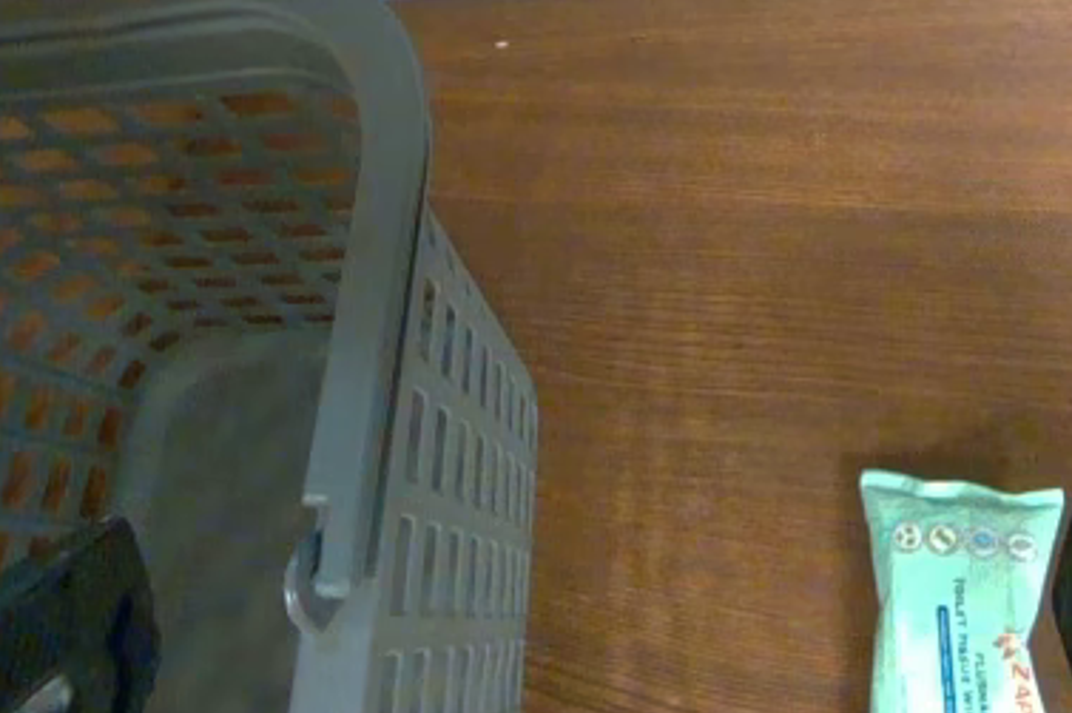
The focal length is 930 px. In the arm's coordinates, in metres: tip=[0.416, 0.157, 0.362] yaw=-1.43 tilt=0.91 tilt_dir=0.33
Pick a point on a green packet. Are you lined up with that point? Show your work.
Green packet: at (962, 535)
Going straight down, the gripper lands at: (793, 640)
Gap right in the picture ~ 0.075 m
Gap up in the picture ~ 0.041 m
Picture right, in the arm's axes = (cos(yaw), sin(yaw)) = (cos(-1.43), sin(-1.43)) = (0.140, -0.990)
Picture up, in the arm's axes = (-sin(yaw), cos(yaw)) = (0.990, 0.140)
Move = gap right * picture right + gap up * picture up = 0.075 * (0.140, -0.990) + 0.041 * (0.990, 0.140) = (0.051, -0.069) m
New position = tip + move = (0.416, 0.157) + (0.051, -0.069) = (0.467, 0.088) m
Distance to move = sqrt(0.051**2 + (-0.069)**2) = 0.086 m
Lined up (within 0.02 m)? 0.086 >= 0.02, so no
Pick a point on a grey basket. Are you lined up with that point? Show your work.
Grey basket: at (89, 294)
Going straight down, the gripper lands at: (793, 640)
Gap right in the picture ~ -0.331 m
Gap up in the picture ~ 0.156 m
Picture right, in the arm's axes = (cos(yaw), sin(yaw)) = (cos(-1.43), sin(-1.43)) = (0.140, -0.990)
Picture up, in the arm's axes = (-sin(yaw), cos(yaw)) = (0.990, 0.140)
Move = gap right * picture right + gap up * picture up = -0.331 * (0.140, -0.990) + 0.156 * (0.990, 0.140) = (0.108, 0.350) m
New position = tip + move = (0.416, 0.157) + (0.108, 0.350) = (0.524, 0.507) m
Distance to move = sqrt(0.108**2 + 0.350**2) = 0.366 m
Lined up (within 0.02 m)? 0.366 >= 0.02, so no
